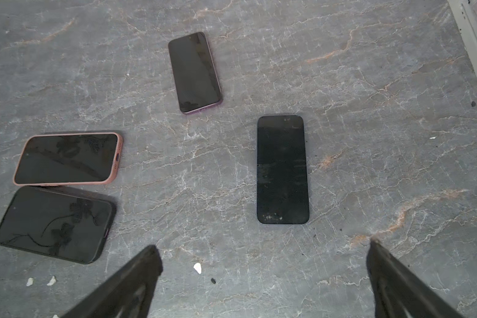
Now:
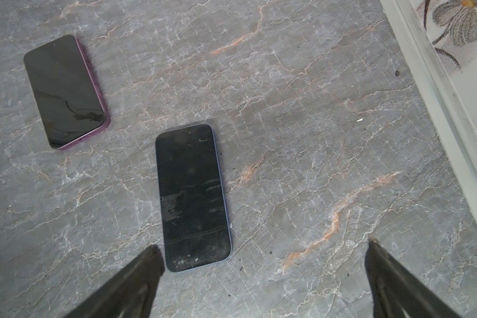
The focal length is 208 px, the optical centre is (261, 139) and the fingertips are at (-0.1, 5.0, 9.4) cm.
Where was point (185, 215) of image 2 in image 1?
[275, 182]
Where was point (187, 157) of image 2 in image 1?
[281, 138]
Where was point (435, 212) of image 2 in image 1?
out of view
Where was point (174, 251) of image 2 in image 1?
[264, 207]
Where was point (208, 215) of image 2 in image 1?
[294, 186]
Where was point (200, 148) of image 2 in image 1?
[292, 133]
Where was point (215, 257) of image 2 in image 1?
[296, 220]
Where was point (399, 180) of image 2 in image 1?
[466, 197]
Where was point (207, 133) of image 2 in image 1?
[299, 123]
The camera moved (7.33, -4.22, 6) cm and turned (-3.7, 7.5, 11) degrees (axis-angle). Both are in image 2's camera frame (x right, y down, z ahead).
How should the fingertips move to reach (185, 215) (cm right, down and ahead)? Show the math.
Same point in image 1: (275, 182)
Lens distortion: small
With the camera's turn undone = (275, 182) rotated by (3.7, -7.5, -11) degrees = (254, 167)
Shift in x = 254 − 185 = 69 px
Pixels from centre = 254 − 261 = -7 px
Depth = (focal length × move right − pixels from centre × move ahead) / shift = (208 × 7.33 − (-7) × 6) / 69 = (1524.64 − (-42)) / 69 = 1566.64 / 69 = 22.7 cm
Right of the camera ≈ -8.4 cm
Down from the camera ≈ 7.8 cm
From the fingertips = (right, down, depth) − fingertips = (-8.4, 7.8, 22.7) − (-0.1, 5.0, 9.4) = (-8.3, 2.8, 13.3) cm
Is that point where the fingertips would close? no
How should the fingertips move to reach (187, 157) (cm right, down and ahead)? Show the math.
Same point in image 1: (281, 138)
Lens distortion: small
With the camera's turn undone = (281, 138) rotated by (3.7, -7.5, -11) degrees = (252, 123)
Shift in x = 252 − 187 = 65 px
Pixels from centre = 252 − 261 = -9 px
Depth = (focal length × move right − pixels from centre × move ahead) / shift = (208 × 7.33 − (-9) × 6) / 65 = (1524.64 − (-54)) / 65 = 1578.64 / 65 = 24.3 cm
Right of the camera ≈ -8.7 cm
Down from the camera ≈ 1.9 cm
From the fingertips = (right, down, depth) − fingertips = (-8.7, 1.9, 24.3) − (-0.1, 5.0, 9.4) = (-8.6, -3.1, 14.9) cm
Is that point where the fingertips would close? no
